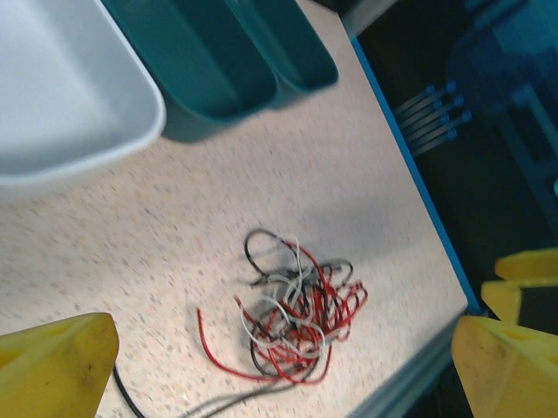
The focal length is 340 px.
(1) Because of the white plastic tray at column 82, row 106, which side of the frame is the risky lane, left or right?
Solution: left
(2) In standard image coordinates, is the x value of the white plastic tray at column 82, row 106 less than half the image width?
Solution: yes
